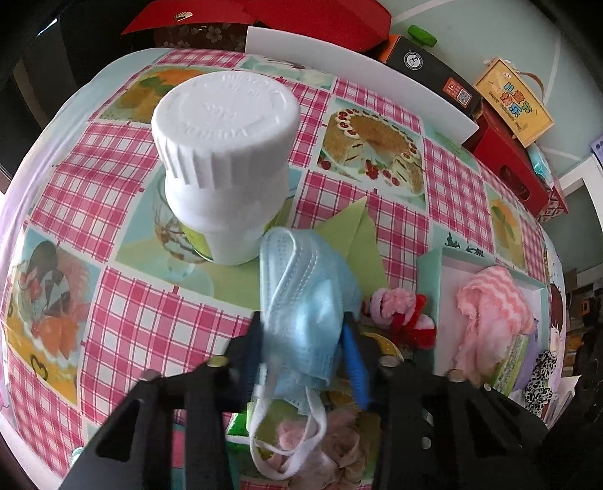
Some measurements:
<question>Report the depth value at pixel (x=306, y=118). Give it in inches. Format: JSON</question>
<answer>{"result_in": 7.6}</answer>
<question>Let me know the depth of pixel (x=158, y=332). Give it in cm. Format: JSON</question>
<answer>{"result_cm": 12.0}</answer>
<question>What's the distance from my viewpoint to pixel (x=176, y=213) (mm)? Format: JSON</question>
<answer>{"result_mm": 86}</answer>
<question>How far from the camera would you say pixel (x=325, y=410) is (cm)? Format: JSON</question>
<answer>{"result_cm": 9.1}</answer>
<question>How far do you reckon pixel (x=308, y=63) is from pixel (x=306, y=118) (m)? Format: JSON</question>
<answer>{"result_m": 0.164}</answer>
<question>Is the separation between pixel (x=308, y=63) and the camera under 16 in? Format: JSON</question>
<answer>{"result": true}</answer>
